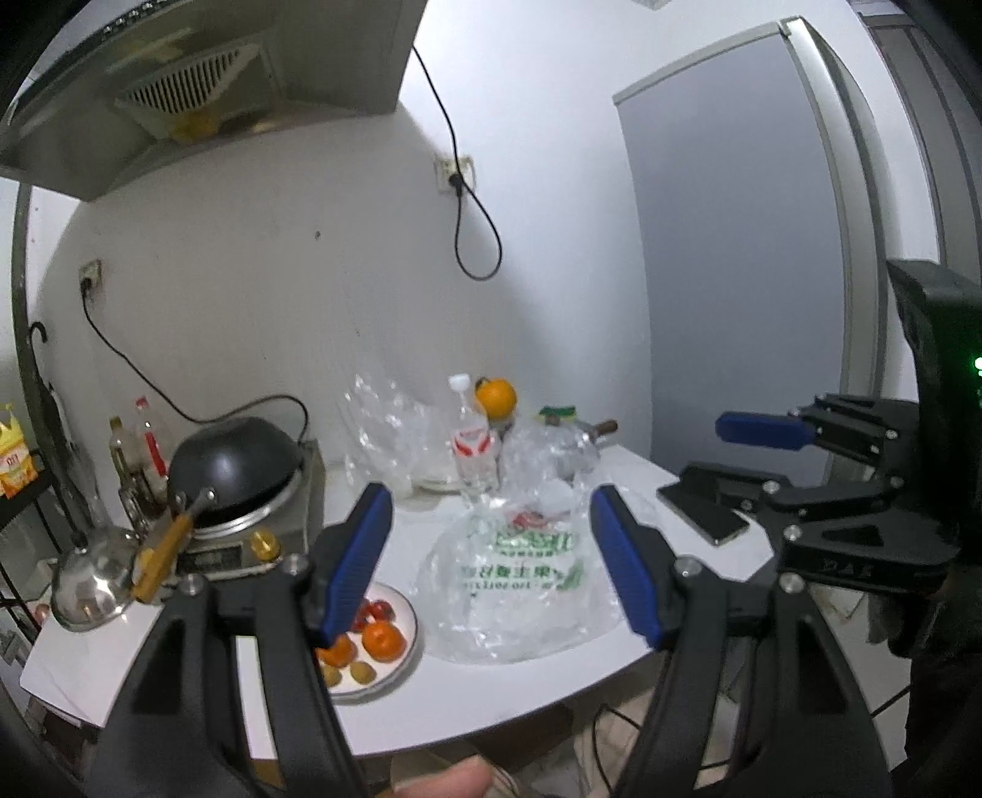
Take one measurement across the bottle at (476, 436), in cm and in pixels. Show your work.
Real size ≈ 6.2 cm
Opposite edges: (451, 442), (491, 434)
Size in the image = √((491 − 451)² + (442 − 434)²) = 41 px
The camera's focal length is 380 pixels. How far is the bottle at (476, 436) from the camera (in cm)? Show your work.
Depth = focal length × real size / size in the image = 380 × 6.2 / 41 = 57.5 cm
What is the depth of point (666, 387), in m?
0.801
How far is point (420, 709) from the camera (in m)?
0.267
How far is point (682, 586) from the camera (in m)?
0.061
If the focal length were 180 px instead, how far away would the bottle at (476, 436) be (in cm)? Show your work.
Depth = focal length × real size / size in the image = 180 × 6.2 / 41 = 27.2 cm
